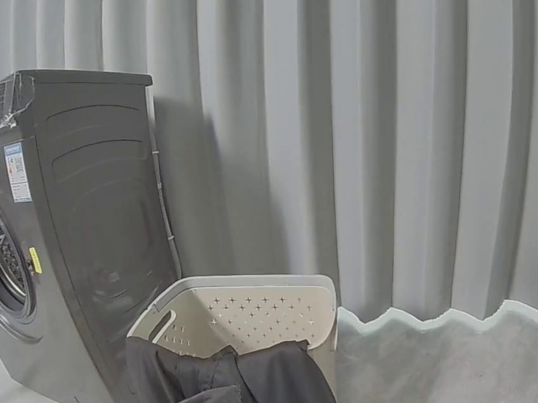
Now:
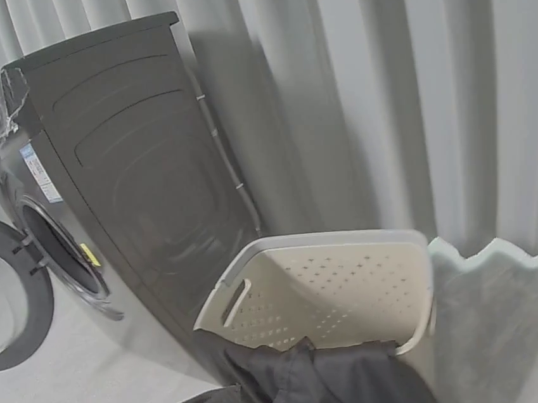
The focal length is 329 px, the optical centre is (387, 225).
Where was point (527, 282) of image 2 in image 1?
[419, 341]
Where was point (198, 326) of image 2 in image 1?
[130, 336]
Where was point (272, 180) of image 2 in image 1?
[198, 240]
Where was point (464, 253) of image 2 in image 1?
[363, 318]
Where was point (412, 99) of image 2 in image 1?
[327, 183]
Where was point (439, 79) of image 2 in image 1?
[350, 168]
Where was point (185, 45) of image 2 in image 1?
[150, 106]
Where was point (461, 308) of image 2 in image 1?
[360, 362]
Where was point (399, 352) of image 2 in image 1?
[311, 347]
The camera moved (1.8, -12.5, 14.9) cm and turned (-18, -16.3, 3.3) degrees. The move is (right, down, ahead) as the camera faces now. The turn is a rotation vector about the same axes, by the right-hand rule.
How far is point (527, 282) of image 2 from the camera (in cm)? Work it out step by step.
In image 1: (419, 341)
Lens distortion: too large to triangulate
Estimated depth ~ 89.2 cm
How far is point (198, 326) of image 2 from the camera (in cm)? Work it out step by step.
In image 1: (130, 336)
Lens distortion: too large to triangulate
Estimated depth ~ 49.4 cm
